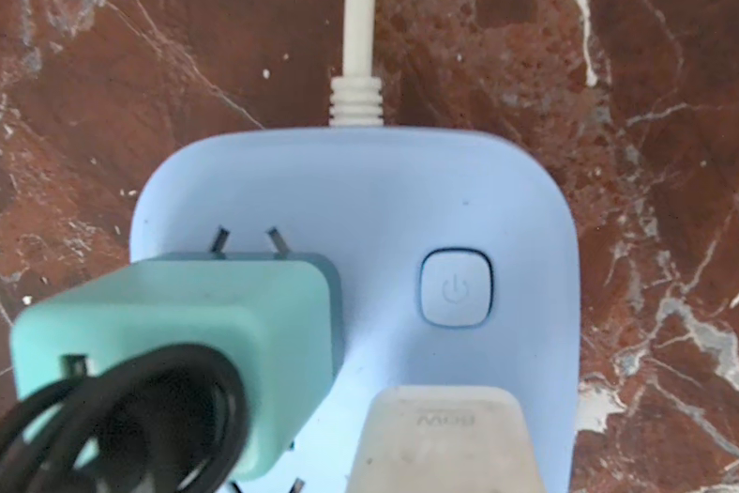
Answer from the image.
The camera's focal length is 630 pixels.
> Which direction, left or right in the image, do you nudge the teal adapter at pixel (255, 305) to move it farther from the power button at pixel (455, 270)?
left
> Would shifting the teal adapter a little to the left in the picture bring it closer to the power button at pixel (455, 270) there?
no
